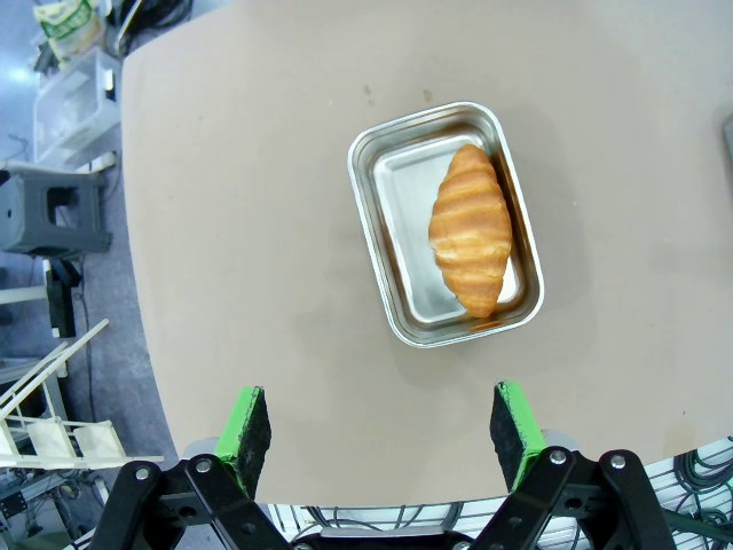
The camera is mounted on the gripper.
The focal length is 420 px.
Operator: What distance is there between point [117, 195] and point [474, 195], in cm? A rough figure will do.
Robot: That's roughly 165 centimeters.
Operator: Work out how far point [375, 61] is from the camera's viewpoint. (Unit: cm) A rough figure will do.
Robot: That's 37 centimeters.
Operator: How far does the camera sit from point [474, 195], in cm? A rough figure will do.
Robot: About 32 centimeters.
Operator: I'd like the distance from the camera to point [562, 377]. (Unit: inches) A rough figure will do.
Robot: The camera is 14 inches from point [562, 377].
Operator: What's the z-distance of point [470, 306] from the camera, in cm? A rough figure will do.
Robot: 35 centimeters from the camera.
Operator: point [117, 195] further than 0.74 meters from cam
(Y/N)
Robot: Y.
